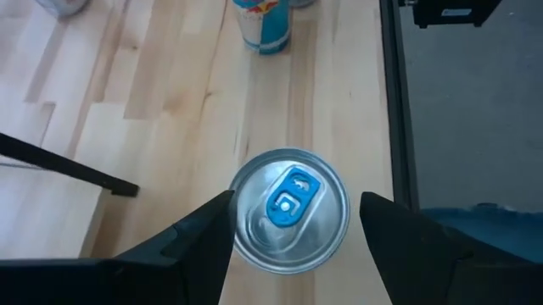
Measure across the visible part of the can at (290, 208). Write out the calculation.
Real size ≈ 5.1 cm
Opposite edges: (286, 149), (295, 273)
Apparent size = sqrt((295 - 286)^2 + (273 - 149)^2) = 124 px
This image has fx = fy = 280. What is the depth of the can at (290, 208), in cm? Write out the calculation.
Depth = focal length * real size / apparent size = 280 * 5.1 / 124 = 11.5 cm
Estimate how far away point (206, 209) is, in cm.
8.5
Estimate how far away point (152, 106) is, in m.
0.294
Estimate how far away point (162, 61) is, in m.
0.312
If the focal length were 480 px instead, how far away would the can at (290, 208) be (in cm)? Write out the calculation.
Depth = focal length * real size / apparent size = 480 * 5.1 / 124 = 19.7 cm
